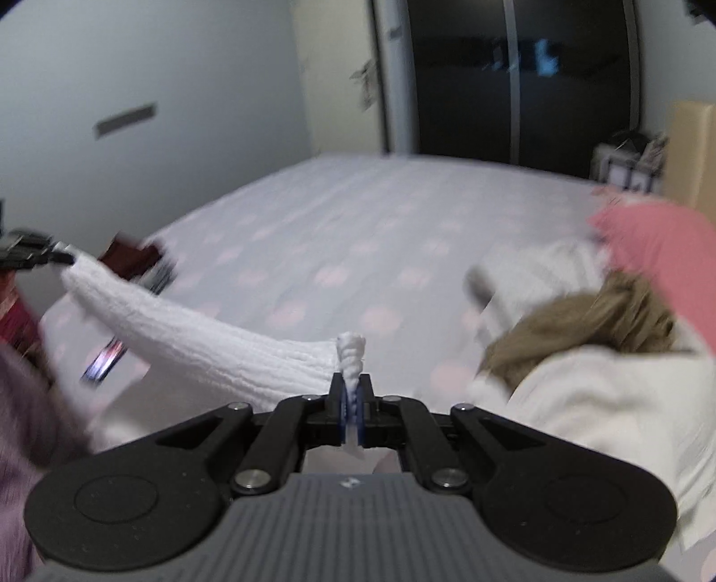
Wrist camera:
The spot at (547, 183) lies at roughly one thousand two hundred four millimetres from the camera.
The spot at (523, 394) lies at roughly three hundred twenty-two millimetres from the camera.
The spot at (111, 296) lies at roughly one hundred seventy-six millimetres from the camera.
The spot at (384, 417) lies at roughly ninety-six millimetres from the camera.
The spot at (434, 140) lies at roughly two thousand three hundred eighty-six millimetres from the camera.
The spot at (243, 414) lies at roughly eighty-six millimetres from the camera.
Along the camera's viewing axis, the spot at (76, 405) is four hundred sixty-six millimetres out.
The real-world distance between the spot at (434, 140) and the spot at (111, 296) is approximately two thousand six hundred seventy-three millimetres.
